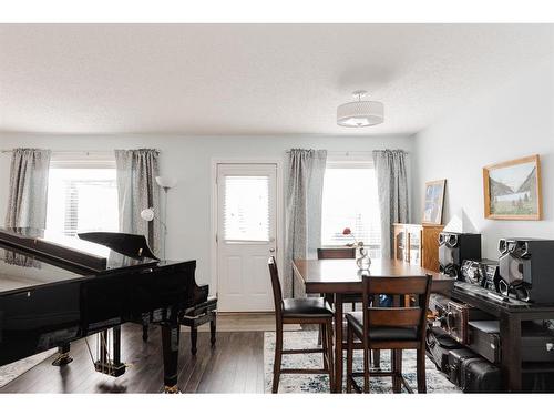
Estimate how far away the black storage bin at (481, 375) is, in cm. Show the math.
Endpoints: (460, 378), (502, 378)
Actual span ≈ 29.4 cm
Span in the image = 502 - 460 = 42 px
Focal length ≈ 370 px
Distance = focal length * actual span / span in the image = 370 * 29.4 / 42 = 259.0 cm
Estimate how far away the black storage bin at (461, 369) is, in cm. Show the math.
Endpoints: (463, 348), (464, 391)
Actual span ≈ 33.1 cm
Span in the image = sqrt((464 - 463)^2 + (391 - 348)^2) = 43 px
Distance = focal length * actual span / span in the image = 370 * 33.1 / 43 = 284.8 cm
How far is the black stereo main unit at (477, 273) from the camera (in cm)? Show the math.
Endpoints: (460, 275), (499, 275)
Actual span ≈ 31.6 cm
Span in the image = 499 - 460 = 39 px
Distance = focal length * actual span / span in the image = 370 * 31.6 / 39 = 299.8 cm
